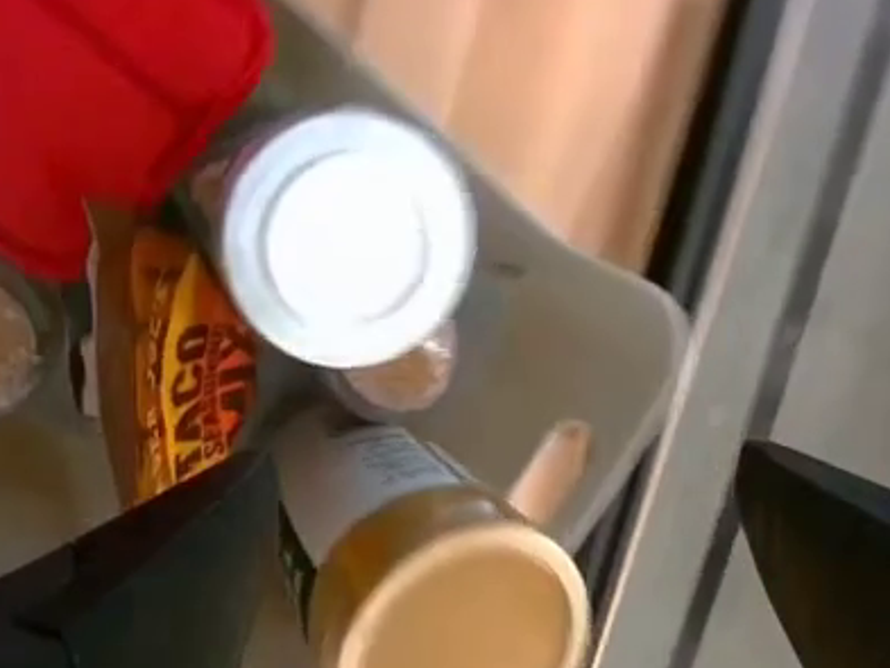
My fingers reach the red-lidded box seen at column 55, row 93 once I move 79 mm left, 54 mm up and 37 mm forward.
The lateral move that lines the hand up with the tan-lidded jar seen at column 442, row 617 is 13 mm left.
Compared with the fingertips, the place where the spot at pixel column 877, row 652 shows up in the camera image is lower.
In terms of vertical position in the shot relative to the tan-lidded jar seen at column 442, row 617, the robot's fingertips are further up.
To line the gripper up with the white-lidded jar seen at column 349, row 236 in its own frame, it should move 29 mm left and 31 mm up.
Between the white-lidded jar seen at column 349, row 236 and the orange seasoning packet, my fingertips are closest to the white-lidded jar.
